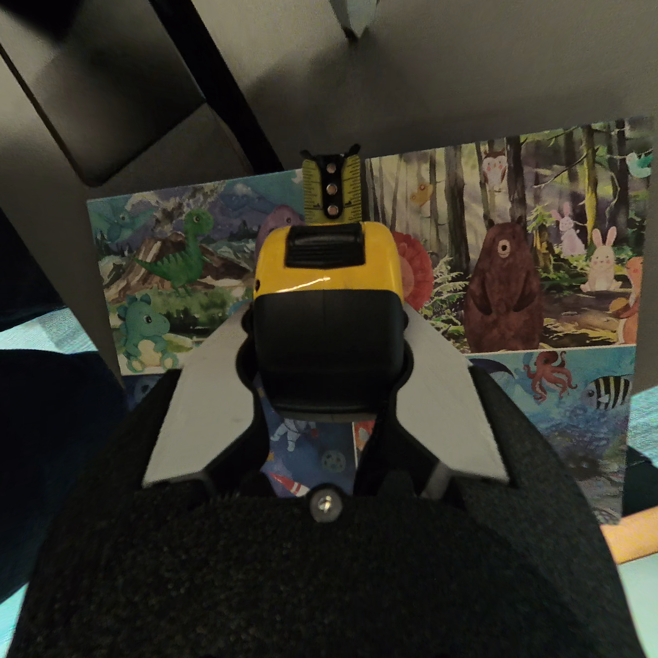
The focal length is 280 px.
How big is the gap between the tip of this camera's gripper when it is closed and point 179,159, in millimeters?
124

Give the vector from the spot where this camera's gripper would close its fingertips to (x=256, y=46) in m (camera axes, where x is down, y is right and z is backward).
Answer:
(-0.142, -0.040, -0.001)

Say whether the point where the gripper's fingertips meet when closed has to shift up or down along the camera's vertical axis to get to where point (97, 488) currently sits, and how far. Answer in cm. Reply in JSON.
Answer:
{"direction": "down", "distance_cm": 4.9}

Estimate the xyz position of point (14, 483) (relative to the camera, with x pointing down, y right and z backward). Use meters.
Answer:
(0.125, -0.255, -0.223)

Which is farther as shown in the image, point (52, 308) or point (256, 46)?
point (52, 308)

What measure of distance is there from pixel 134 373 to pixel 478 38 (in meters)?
0.274

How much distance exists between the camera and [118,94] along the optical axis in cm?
16.2

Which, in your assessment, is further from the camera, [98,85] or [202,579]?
[98,85]

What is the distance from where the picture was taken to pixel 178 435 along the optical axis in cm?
6.9

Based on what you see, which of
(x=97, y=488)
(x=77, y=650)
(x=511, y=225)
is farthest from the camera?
(x=511, y=225)

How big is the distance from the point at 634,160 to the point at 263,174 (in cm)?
18.6

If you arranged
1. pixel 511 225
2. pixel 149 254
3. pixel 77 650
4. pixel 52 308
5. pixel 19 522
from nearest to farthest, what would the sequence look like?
pixel 77 650, pixel 511 225, pixel 149 254, pixel 19 522, pixel 52 308

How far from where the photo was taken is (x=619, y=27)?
0.440 ft

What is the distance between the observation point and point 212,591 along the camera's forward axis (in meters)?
0.042

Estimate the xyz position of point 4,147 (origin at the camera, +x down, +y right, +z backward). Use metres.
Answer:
(-0.115, -0.205, -0.175)

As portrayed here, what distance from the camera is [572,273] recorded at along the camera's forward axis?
14.4 cm

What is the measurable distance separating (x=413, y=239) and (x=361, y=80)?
9.2cm

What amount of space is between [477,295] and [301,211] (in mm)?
108

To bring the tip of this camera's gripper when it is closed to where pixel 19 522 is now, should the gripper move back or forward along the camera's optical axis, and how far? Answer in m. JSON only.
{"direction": "forward", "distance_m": 0.070}

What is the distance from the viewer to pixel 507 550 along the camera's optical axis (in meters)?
0.046

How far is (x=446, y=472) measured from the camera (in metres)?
0.061

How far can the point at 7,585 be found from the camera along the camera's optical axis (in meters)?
0.224

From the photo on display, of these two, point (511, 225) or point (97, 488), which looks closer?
point (97, 488)

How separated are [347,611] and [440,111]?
200mm

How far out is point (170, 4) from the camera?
0.153 meters

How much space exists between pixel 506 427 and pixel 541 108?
171mm

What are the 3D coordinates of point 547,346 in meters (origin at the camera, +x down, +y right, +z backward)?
(0.010, 0.119, -0.150)
